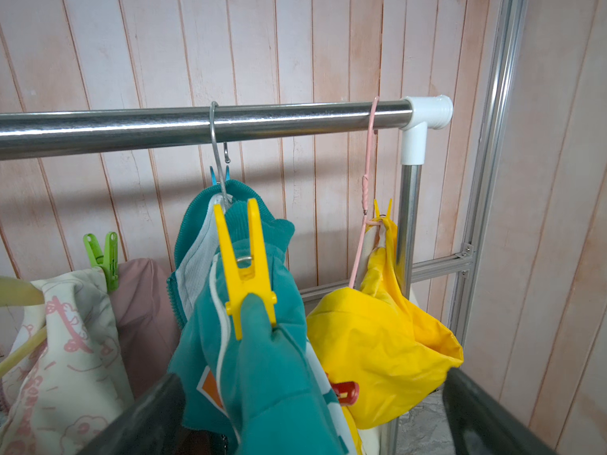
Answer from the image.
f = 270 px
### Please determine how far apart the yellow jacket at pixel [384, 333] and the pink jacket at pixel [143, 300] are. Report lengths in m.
About 0.249 m apart.

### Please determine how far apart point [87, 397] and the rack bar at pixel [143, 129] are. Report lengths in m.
About 0.174 m apart.

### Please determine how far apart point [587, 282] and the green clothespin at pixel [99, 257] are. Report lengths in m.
About 0.780 m apart.

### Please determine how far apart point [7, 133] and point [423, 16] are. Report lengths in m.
About 0.629 m apart.

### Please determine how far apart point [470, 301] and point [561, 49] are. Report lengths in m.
About 0.555 m apart.

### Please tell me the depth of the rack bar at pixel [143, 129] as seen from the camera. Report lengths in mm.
It's 166 mm away.

